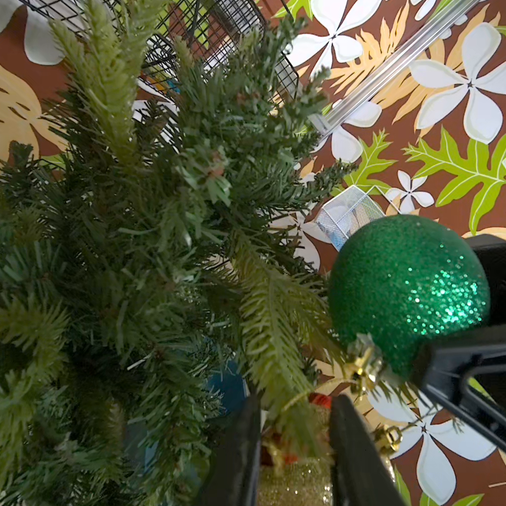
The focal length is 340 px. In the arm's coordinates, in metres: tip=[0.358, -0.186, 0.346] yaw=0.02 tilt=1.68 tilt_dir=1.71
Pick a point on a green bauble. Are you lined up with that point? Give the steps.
Green bauble: pixel (409, 285)
Where the gripper would land if lowered straight down: (296, 415)
Gap right in the picture ≈ 0.002 m
Gap up in the picture ≈ 0.020 m
Picture right, in the arm's axes = (cos(yaw), sin(yaw)) = (cos(0.02), sin(0.02)) = (1.000, 0.020)
Picture up, in the arm's axes = (-sin(yaw), cos(yaw)) = (-0.020, 1.000)
Move = gap right * picture right + gap up * picture up = 0.002 * (1.000, 0.020) + 0.020 * (-0.020, 1.000) = (0.002, 0.020) m
Goal = tip + move = (0.358, -0.186) + (0.002, 0.020) = (0.360, -0.166) m
Distance to move = sqrt(0.002^2 + 0.020^2) = 0.02010 m
Lined up (within 0.02 m)? 0.02010 >= 0.02, so no
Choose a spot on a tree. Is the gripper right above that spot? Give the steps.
Tree: pixel (108, 270)
Where the gripper would land if lowered straight down: (296, 415)
Gap right in the picture ≈ -0.064 m
Gap up in the picture ≈ 0.056 m
Picture right, in the arm's axes = (cos(yaw), sin(yaw)) = (cos(0.02), sin(0.02)) = (1.000, 0.020)
Picture up, in the arm's axes = (-sin(yaw), cos(yaw)) = (-0.020, 1.000)
Move = gap right * picture right + gap up * picture up = -0.064 * (1.000, 0.020) + 0.056 * (-0.020, 1.000) = (-0.065, 0.055) m
Goal = tip + move = (0.358, -0.186) + (-0.065, 0.055) = (0.293, -0.131) m
Distance to move = sqrt((-0.065)^2 + 0.055^2) = 0.085 m
Lined up (within 0.02 m)? 0.085 >= 0.02, so no
